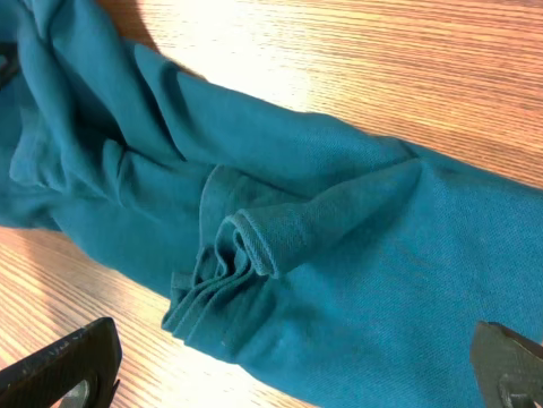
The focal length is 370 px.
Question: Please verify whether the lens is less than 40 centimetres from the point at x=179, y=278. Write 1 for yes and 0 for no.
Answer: 1

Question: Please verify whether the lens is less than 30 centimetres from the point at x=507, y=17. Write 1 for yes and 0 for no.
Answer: 1

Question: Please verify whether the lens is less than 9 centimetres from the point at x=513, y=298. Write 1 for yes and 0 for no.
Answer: 0

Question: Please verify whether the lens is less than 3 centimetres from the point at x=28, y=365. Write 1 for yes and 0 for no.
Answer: 0

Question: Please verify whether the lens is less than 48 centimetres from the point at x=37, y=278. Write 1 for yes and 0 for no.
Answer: 1

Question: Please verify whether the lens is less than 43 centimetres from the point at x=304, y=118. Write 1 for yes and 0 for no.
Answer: 1

